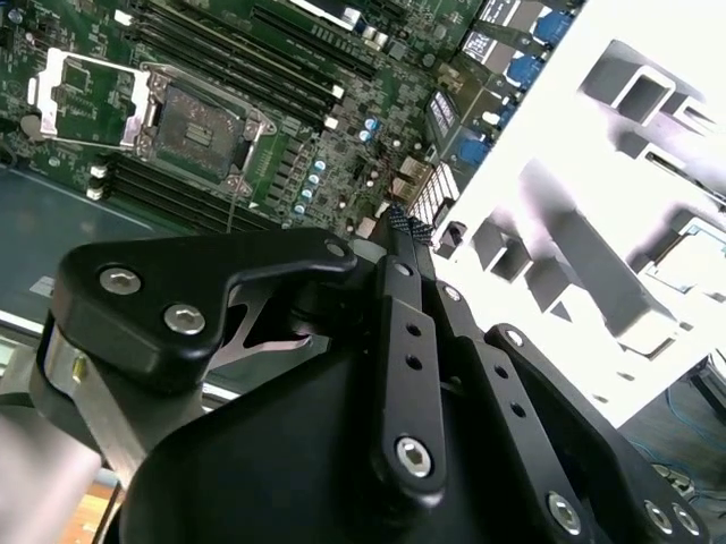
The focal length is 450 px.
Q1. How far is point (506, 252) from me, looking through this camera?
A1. 389 millimeters

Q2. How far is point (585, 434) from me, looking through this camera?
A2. 92 millimeters

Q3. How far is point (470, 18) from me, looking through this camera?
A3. 293 millimeters

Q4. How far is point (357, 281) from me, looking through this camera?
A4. 115 millimeters

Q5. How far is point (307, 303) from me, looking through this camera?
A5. 108 millimeters

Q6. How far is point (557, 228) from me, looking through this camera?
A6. 387 millimeters

